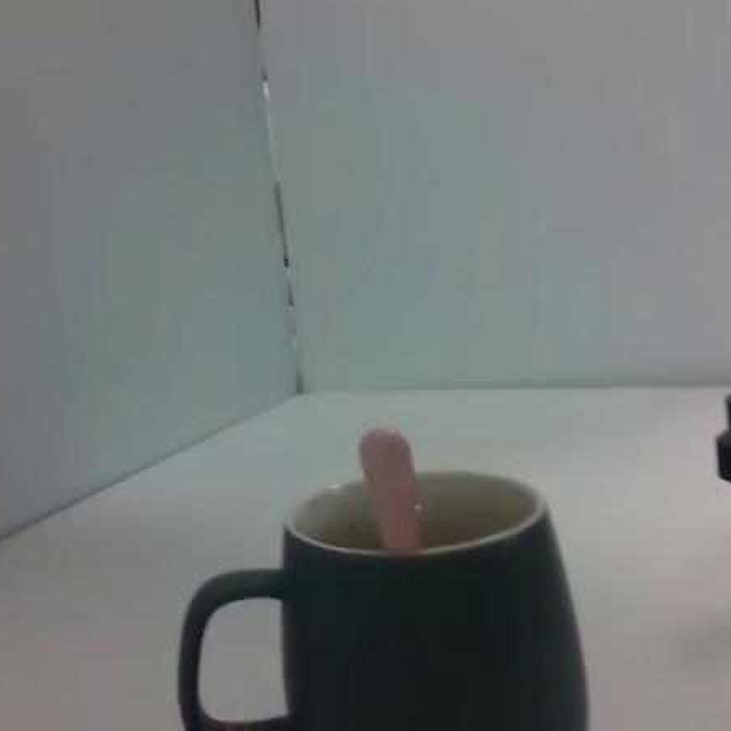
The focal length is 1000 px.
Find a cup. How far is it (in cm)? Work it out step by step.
Position in the image: (430, 635)
Endpoints: (192, 601), (571, 601)
Span in pixels = 571 - 192 = 379 px
Actual span ≈ 11.2 cm
Depth = focal length * actual span / span in pixels = 1000 * 11.2 / 379 = 29.6 cm
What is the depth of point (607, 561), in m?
0.466
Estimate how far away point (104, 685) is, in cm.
41.3
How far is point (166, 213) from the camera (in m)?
0.749
